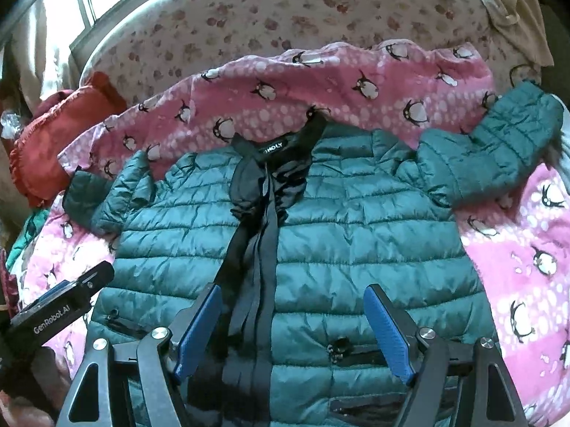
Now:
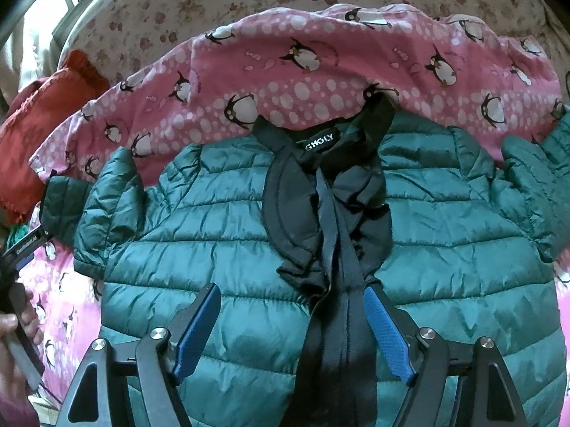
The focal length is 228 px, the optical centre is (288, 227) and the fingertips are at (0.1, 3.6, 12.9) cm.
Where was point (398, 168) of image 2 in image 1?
[324, 160]
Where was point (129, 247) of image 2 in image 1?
[143, 210]
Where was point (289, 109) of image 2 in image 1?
[255, 128]
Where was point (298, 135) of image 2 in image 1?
[261, 144]
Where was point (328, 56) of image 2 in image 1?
[282, 89]
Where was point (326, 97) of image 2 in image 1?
[281, 118]
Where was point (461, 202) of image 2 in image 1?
[366, 175]
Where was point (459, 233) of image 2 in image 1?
[357, 193]
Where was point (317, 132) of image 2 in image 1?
[272, 142]
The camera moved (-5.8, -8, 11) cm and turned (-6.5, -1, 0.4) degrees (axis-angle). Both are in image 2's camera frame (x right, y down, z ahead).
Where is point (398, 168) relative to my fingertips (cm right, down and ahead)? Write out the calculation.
In image 1: (324, 160)
Lens distortion: too large to triangulate
Depth by eye ≈ 22.1 cm
Right of the camera ≈ 12.0 cm
Down from the camera ≈ -6.5 cm
Offset = (right, down, depth) - fingertips = (12.0, -6.5, 22.1) - (0.1, 3.6, 12.9) = (11.9, -10.1, 9.2) cm
Between the fingers? no
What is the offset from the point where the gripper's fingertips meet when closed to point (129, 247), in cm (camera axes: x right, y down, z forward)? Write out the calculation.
In image 1: (143, 210)
Lens distortion: too large to triangulate
Depth by eye ≈ 19.4 cm
Right of the camera ≈ -16.5 cm
Down from the camera ≈ 2.0 cm
Offset = (right, down, depth) - fingertips = (-16.5, 2.0, 19.4) - (0.1, 3.6, 12.9) = (-16.6, -1.6, 6.5) cm
Between the fingers? no
